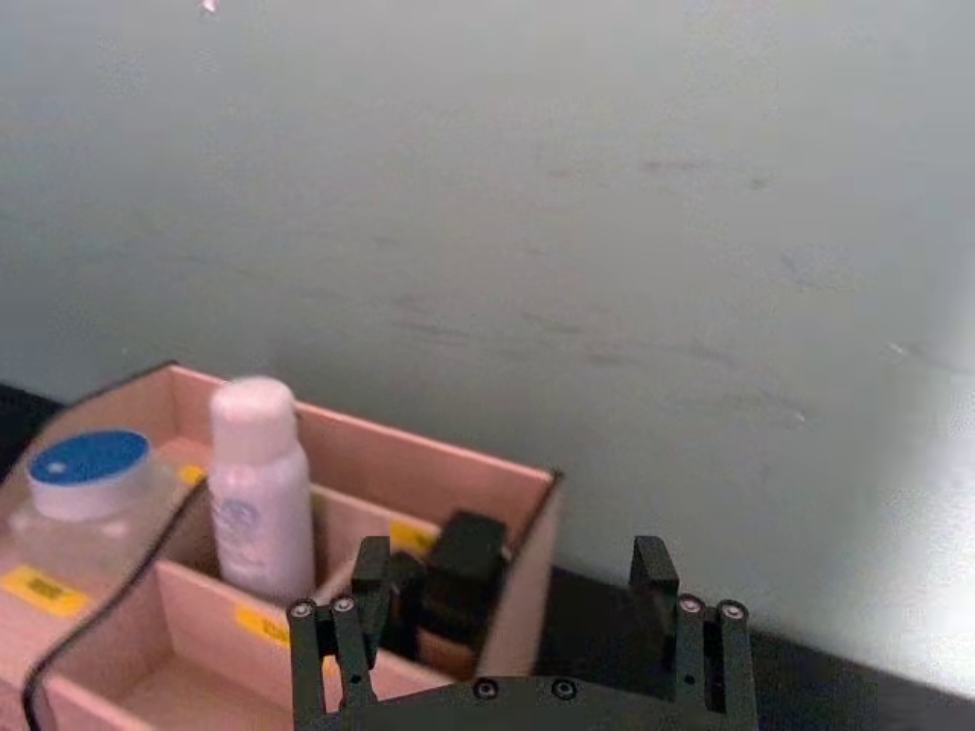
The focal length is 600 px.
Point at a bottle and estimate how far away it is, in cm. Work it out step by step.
Pixel: (261, 489)
Edges: (211, 493), (310, 486)
Size in the image = √((310 − 211)² + (493 − 486)²) = 99 px
Real size ≈ 4.2 cm
Distance = focal length × real size ÷ size in the image = 600 × 4.2 ÷ 99 = 25.5 cm
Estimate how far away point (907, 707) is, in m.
0.357
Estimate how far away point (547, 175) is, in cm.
35.5
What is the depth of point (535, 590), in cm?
31.4
